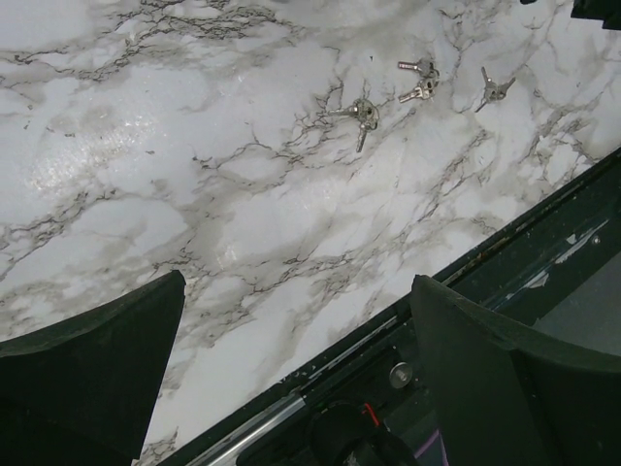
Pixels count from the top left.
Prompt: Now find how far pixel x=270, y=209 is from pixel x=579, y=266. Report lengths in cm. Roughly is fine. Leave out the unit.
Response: 44

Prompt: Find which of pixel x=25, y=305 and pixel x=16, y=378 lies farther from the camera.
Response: pixel x=25, y=305

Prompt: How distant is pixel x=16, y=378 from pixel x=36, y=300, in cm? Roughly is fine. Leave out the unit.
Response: 26

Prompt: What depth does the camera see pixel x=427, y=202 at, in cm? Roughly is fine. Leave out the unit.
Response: 40

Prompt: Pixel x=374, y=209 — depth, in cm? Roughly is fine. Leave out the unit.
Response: 38

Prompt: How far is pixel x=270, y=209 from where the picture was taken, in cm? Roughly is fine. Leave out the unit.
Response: 34

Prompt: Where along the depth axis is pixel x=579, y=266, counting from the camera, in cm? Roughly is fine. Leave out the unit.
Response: 51

